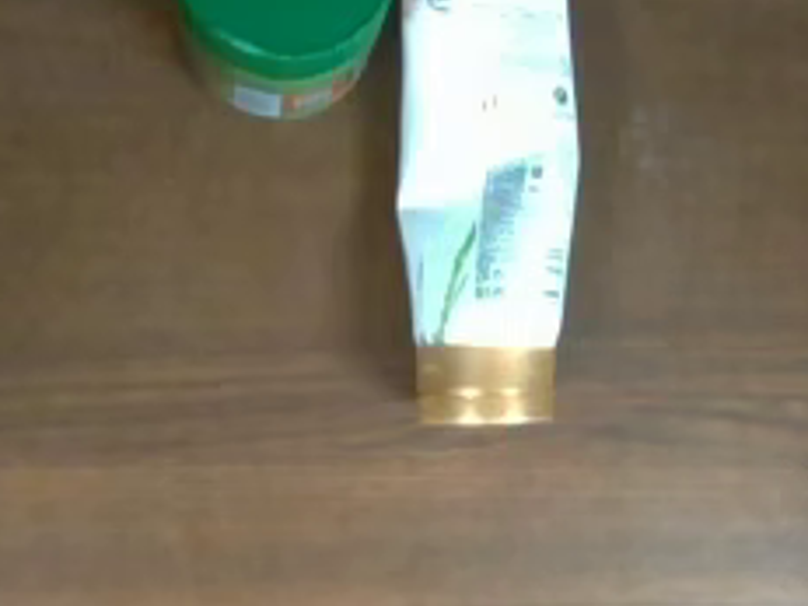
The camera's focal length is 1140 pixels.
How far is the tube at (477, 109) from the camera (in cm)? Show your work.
Actual span ≈ 5.9 cm
Edge pixels: (403, 110), (574, 109)
Apparent span = sqrt((574 - 403)^2 + (110 - 109)^2) = 171 px
Distance = focal length * actual span / apparent span = 1140 * 5.9 / 171 = 39.3 cm
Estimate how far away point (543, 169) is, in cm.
38.2
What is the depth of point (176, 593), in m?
0.412
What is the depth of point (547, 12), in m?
0.389
